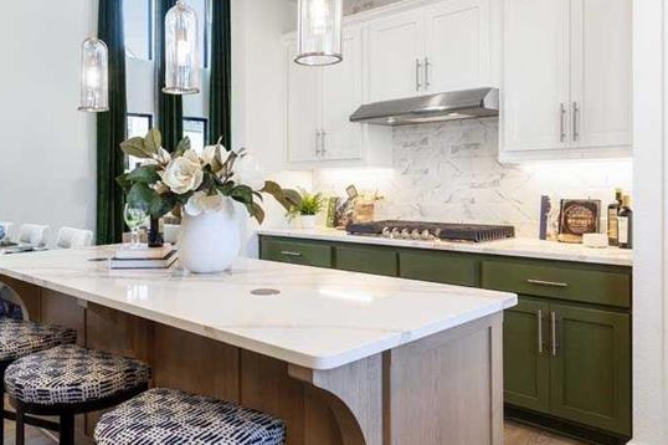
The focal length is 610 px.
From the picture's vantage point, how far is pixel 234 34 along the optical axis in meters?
4.46

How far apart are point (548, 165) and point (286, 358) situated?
2823 millimetres

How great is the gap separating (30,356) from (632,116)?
8.67 ft

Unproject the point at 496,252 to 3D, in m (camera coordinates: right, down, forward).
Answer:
(0.79, 0.14, 3.24)

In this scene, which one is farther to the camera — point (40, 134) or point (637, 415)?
point (40, 134)

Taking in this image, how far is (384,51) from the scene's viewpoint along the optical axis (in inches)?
157

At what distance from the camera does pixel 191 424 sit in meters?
1.45

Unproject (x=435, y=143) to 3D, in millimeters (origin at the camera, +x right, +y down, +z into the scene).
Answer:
(650, -536, 4160)

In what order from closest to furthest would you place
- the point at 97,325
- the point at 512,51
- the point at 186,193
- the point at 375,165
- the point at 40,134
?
the point at 186,193
the point at 97,325
the point at 512,51
the point at 375,165
the point at 40,134

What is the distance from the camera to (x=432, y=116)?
376 cm

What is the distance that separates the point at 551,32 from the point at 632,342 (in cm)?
156

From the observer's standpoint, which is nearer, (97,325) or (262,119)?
(97,325)

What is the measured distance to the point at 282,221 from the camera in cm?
465

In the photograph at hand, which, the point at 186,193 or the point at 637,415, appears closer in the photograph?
the point at 186,193

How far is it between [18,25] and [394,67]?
15.2ft

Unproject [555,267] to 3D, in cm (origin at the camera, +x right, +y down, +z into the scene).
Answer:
(102, 20, 307)

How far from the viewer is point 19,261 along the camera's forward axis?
2.33 meters

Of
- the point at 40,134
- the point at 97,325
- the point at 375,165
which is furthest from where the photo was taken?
the point at 40,134

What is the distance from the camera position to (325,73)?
432cm

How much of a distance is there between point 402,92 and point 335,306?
252 centimetres

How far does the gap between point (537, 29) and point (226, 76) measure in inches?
201

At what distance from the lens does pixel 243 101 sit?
4.40 metres

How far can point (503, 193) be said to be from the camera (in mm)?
3875
